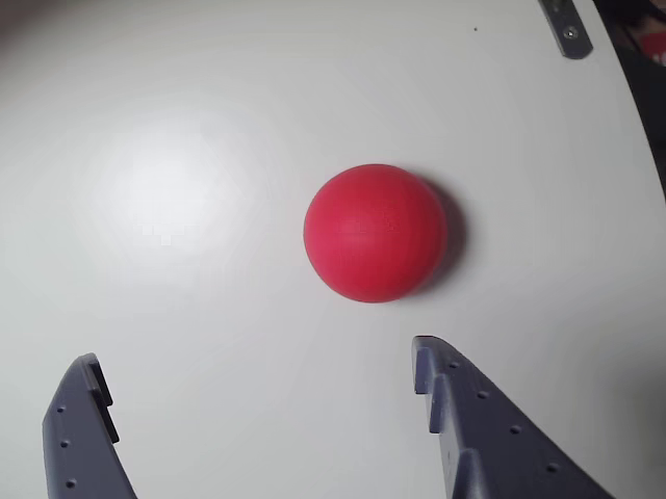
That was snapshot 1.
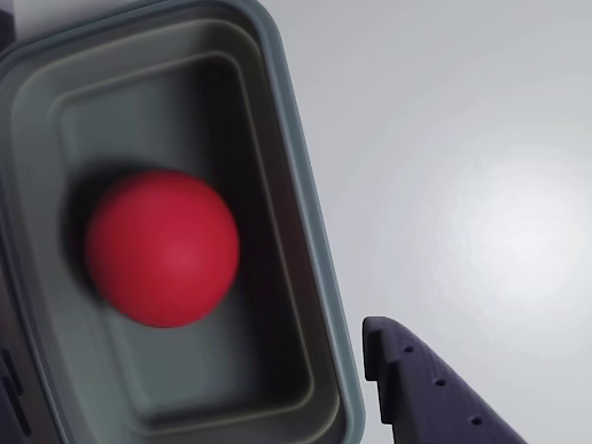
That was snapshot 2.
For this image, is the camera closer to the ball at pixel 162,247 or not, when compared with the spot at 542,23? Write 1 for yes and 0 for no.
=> 1
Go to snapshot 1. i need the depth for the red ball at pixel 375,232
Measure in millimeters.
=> Depth: 222 millimetres.
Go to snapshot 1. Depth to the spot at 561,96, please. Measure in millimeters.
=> 277 millimetres.
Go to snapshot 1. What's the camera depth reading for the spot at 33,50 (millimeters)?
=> About 272 millimetres.
